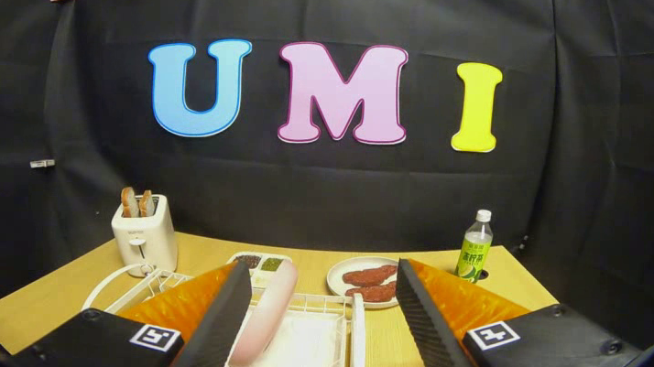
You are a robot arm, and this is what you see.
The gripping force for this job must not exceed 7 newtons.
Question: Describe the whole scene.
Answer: A light wooden table stands in front of a black cloth backdrop with the letters U, M and I on it. On the table are a white toaster with bread in it, a white wire rack, a long pink sausage-shaped object, a plate of reddish meat-like pieces and a green-labelled bottle. Two dark gripper jaws with orange parts and square black-and-white markers come in from the bottom.

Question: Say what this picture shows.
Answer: A gripper's two jaws reach over a table holding a toaster, a white rack, a plate of reddish meat-like pieces and a green bottle.

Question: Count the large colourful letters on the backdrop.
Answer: Three letters

Question: Are the camera and the small tray at (259, 264) separated by more than 290 mm?
Answer: yes

Question: Which sits in front relative to the camera, pixel (395, 340) or the green bottle at (475, 247)?
Answer: pixel (395, 340)

Question: Determine whether the white toaster at (144, 239) or pixel (299, 163) is closer to the camera.
Answer: the white toaster at (144, 239)

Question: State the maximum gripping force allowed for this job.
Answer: The maximum gripping force allowed is 7 newtons.

